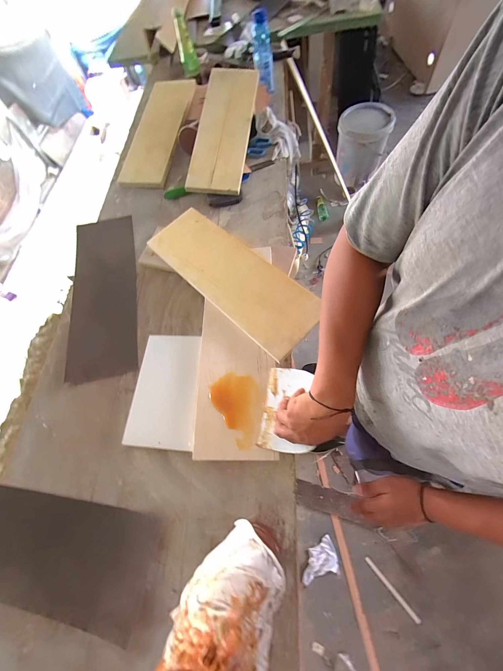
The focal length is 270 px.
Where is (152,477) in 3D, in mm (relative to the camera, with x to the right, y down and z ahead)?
(-196, 280, 525)

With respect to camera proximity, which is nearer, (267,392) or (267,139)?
(267,392)

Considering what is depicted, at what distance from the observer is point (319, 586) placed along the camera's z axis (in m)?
1.014

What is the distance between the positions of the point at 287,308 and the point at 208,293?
19.0cm

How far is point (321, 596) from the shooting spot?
1003mm

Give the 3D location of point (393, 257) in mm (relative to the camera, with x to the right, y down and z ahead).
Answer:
(169, -93, 318)

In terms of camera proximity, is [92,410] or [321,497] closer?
[92,410]

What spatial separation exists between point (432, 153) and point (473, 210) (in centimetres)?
7.0

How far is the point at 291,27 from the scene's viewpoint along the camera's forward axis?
111.8cm

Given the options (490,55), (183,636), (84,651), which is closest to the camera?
(490,55)

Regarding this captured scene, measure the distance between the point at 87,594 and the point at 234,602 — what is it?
0.412 meters

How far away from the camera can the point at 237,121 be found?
885 millimetres

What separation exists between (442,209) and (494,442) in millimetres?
188

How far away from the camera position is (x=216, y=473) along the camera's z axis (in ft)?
1.666

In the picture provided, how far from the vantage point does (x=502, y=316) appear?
191 mm

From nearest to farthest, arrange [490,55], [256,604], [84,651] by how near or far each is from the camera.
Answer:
[490,55] → [256,604] → [84,651]

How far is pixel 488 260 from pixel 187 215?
0.679m

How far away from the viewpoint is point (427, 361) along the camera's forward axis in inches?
10.55

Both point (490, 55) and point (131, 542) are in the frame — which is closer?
point (490, 55)

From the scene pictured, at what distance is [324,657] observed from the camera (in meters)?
0.941

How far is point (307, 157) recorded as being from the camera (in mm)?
1852

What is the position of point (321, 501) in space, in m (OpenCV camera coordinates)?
(0.295, 0.698, 1.122)

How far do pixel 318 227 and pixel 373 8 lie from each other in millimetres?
931
